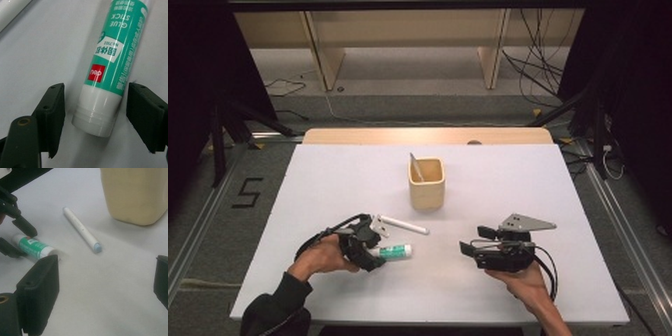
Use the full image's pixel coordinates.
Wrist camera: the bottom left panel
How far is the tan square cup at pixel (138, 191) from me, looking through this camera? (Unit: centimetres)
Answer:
Relative to the camera, the tan square cup at pixel (138, 191) sits at a depth of 20.0 centimetres.
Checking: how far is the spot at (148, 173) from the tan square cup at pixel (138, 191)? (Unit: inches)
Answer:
Straight-line distance, the spot at (148, 173) to the tan square cup at pixel (138, 191): 0.9 inches.
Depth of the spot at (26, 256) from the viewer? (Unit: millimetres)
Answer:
The spot at (26, 256) is at a depth of 270 millimetres.
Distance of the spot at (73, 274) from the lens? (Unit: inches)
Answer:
The spot at (73, 274) appears at a camera distance of 8.5 inches.
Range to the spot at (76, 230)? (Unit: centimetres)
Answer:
The spot at (76, 230) sits 28.3 centimetres from the camera.
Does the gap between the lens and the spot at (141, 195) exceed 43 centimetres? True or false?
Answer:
false
